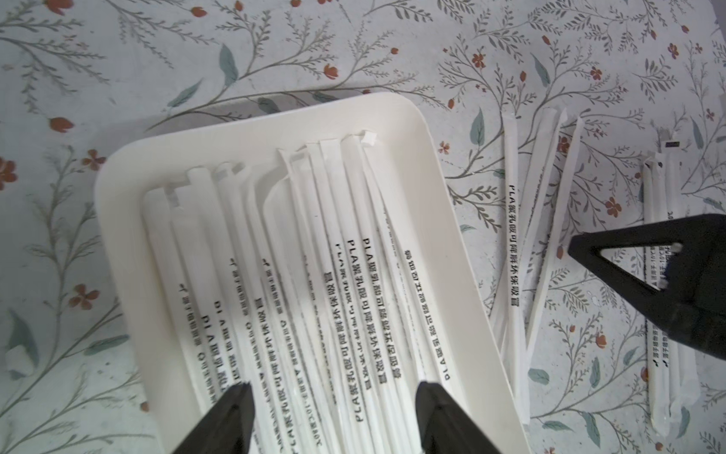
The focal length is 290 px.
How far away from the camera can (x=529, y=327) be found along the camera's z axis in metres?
0.240

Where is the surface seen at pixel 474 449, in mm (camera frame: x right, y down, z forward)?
(24, 46, 64)

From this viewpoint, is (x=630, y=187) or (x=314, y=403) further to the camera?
(x=630, y=187)

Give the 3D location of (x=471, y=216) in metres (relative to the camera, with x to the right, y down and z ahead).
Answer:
(0.086, -0.008, 0.239)

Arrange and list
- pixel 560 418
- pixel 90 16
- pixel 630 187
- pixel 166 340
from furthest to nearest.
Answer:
pixel 630 187 → pixel 560 418 → pixel 90 16 → pixel 166 340

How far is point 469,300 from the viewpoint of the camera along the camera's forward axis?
189mm

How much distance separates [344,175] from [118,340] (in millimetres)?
163

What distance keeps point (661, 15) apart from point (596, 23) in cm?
10.3

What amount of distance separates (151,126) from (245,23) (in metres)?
0.095

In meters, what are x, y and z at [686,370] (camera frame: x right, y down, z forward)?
(0.296, 0.123, 0.281)

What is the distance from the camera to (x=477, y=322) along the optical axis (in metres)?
0.186

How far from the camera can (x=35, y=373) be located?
0.461ft

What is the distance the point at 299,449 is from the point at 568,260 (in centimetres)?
25.7

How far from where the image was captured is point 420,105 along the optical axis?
238 millimetres

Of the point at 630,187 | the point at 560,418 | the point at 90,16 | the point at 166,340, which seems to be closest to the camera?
the point at 166,340

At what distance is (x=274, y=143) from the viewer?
0.173 meters

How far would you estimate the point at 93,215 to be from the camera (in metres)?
0.159

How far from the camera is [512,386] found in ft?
0.747

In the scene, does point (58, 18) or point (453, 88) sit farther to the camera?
point (453, 88)

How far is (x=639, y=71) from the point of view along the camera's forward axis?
12.90 inches

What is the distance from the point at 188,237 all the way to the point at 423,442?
153 millimetres

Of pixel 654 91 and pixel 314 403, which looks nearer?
pixel 314 403

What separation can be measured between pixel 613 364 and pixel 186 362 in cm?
33.7
